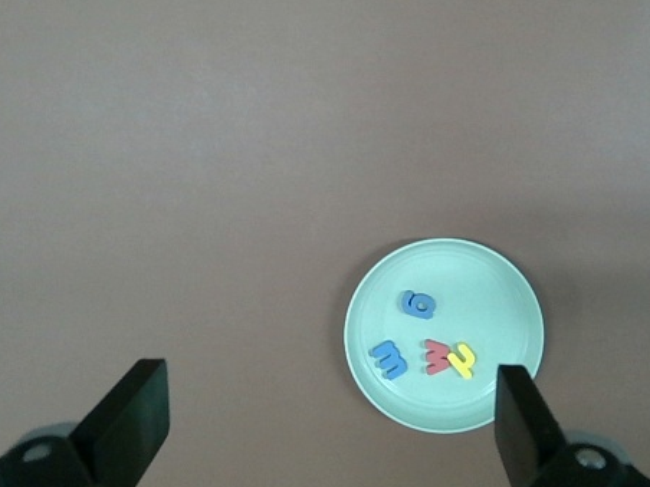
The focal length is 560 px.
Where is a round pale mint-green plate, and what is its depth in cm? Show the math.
Pixel: (486, 308)
Edges: (374, 405), (509, 262)
Apparent size = sqrt((509 - 374)**2 + (405 - 262)**2) = 197 px
Real size ~ 19.9 cm
Distance = focal length * real size / apparent size = 560 * 19.9 / 197 = 56.6 cm
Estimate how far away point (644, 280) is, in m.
0.578
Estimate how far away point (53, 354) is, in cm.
59.0
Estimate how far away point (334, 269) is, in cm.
58.2
